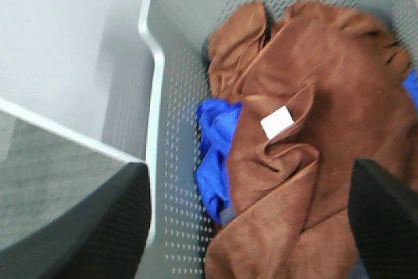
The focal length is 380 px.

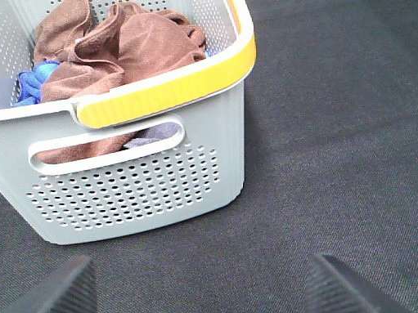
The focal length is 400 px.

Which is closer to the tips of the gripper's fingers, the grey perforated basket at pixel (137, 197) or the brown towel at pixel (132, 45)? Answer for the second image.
grey perforated basket
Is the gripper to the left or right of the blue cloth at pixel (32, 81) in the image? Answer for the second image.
right
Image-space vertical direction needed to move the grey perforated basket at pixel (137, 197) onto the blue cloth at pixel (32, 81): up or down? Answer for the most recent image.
up
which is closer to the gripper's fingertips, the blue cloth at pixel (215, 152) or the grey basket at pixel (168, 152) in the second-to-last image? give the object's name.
grey basket
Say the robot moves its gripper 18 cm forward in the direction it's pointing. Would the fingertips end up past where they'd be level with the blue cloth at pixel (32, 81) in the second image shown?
No
